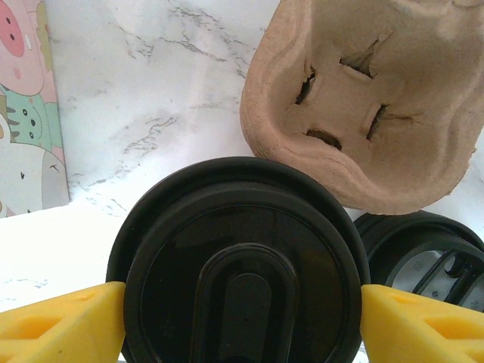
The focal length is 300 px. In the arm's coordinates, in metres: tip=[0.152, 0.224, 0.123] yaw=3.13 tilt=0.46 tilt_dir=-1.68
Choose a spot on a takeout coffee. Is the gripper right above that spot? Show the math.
Takeout coffee: at (238, 258)
Going straight down, the gripper lands at: (243, 297)
Offset right in the picture ≈ -0.002 m
Offset up in the picture ≈ 0.015 m
Picture right, in the arm's axes = (cos(yaw), sin(yaw)) = (cos(3.13), sin(3.13)) = (-1.000, 0.012)
Picture up, in the arm's axes = (-sin(yaw), cos(yaw)) = (-0.012, -1.000)
Move = offset right * picture right + offset up * picture up = -0.002 * (-1.000, 0.012) + 0.015 * (-0.012, -1.000) = (0.002, -0.015) m
Goal = tip + move = (0.152, 0.224) + (0.002, -0.015) = (0.154, 0.209) m
Length of the move = sqrt(0.002^2 + (-0.015)^2) = 0.015 m
Lined up (within 0.02 m)? 0.015 < 0.02, so yes
